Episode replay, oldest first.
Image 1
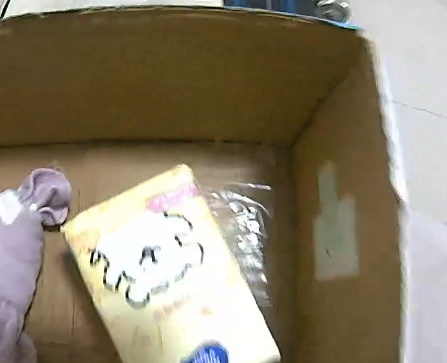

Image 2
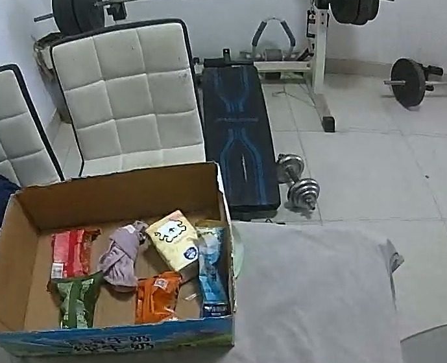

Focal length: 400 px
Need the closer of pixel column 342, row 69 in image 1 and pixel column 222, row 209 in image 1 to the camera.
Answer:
pixel column 342, row 69 in image 1
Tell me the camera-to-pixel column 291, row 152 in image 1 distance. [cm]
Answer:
21.5
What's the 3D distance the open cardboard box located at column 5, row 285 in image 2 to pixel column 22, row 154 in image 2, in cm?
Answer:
71.7
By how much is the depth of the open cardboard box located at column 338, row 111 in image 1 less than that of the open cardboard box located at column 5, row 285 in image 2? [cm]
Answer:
34.3
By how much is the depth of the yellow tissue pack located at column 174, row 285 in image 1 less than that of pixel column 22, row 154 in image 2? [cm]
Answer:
96.6
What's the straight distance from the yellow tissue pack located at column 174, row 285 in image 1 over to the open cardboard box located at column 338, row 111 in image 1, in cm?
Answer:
9.3
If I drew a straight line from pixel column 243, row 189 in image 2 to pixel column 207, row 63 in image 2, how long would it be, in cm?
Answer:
85.2
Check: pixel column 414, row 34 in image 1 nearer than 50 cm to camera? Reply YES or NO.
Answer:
NO
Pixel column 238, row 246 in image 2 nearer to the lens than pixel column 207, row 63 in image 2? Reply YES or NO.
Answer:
YES
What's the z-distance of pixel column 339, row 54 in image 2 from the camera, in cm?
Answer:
227.5
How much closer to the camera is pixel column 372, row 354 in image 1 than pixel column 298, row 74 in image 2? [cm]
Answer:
218.6
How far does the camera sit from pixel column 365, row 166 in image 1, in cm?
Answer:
13.2
